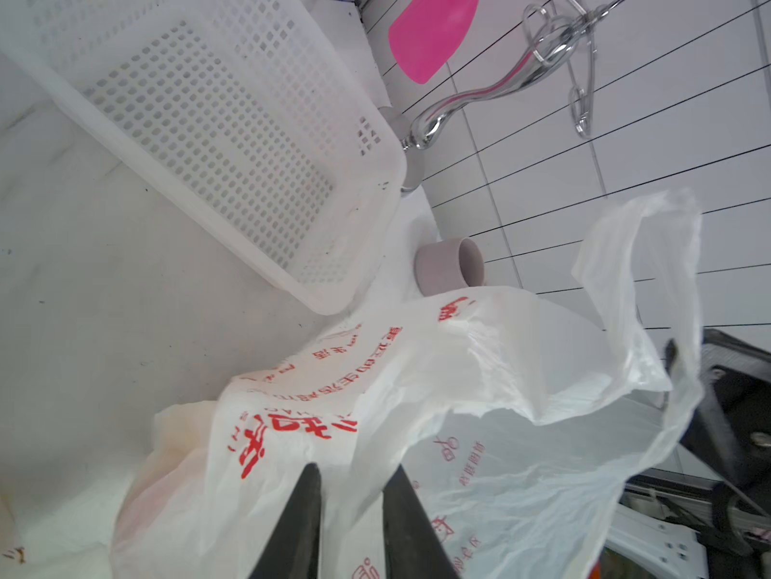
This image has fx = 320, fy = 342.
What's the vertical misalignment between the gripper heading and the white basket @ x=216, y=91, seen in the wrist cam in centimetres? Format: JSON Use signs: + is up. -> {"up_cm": 11.3}
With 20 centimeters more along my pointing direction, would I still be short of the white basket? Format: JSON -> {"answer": true}
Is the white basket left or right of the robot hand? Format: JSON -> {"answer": "left"}
